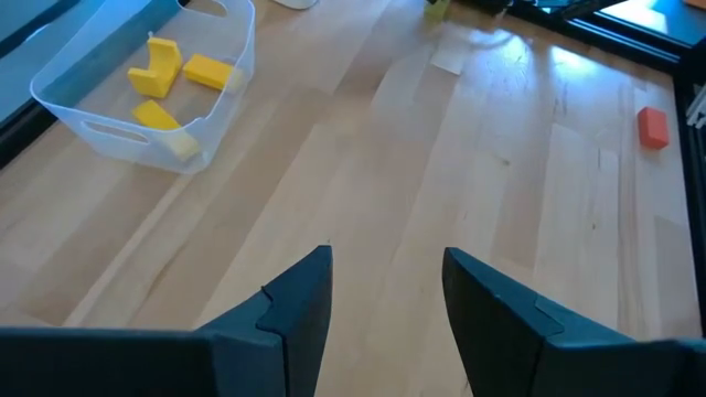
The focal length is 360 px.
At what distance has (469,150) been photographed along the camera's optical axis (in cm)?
43.8

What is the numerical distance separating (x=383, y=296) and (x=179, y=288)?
7.19 inches

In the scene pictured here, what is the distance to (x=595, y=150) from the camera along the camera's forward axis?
0.472 m

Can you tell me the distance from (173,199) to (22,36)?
283 mm

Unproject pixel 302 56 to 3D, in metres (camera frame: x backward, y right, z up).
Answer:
(-0.470, -0.070, 0.191)

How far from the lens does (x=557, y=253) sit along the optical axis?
0.387m

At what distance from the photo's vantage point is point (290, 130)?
410mm

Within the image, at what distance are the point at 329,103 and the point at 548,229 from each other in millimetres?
296

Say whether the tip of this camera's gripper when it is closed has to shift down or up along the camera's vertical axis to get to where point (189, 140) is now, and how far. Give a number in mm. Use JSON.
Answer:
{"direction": "up", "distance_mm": 74}

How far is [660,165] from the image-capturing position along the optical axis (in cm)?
47.8

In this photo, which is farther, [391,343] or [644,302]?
[644,302]

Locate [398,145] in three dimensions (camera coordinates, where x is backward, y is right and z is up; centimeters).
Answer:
(-42.5, 5.0, 6.8)

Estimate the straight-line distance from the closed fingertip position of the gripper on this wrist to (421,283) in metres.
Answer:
0.252

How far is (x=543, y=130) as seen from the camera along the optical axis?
18.63 inches

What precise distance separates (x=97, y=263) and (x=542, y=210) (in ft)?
1.495

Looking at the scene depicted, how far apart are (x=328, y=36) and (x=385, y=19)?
0.101m

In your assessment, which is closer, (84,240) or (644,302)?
(84,240)

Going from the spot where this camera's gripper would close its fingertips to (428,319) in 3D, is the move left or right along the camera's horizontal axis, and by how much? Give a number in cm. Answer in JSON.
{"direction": "right", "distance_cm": 5.7}

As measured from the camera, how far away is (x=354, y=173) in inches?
15.56

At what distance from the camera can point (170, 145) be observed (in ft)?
1.029

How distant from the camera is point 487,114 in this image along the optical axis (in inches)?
18.56

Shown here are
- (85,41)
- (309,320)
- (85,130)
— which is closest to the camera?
(309,320)

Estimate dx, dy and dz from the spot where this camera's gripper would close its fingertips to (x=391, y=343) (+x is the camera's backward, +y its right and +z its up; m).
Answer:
(-0.208, 0.021, -0.107)

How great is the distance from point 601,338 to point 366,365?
277mm

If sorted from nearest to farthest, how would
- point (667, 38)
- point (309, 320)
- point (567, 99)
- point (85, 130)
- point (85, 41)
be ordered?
point (309, 320), point (85, 130), point (85, 41), point (567, 99), point (667, 38)

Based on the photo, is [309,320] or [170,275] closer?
[309,320]

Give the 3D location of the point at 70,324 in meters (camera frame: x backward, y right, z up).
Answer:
(-0.286, -0.231, -0.099)
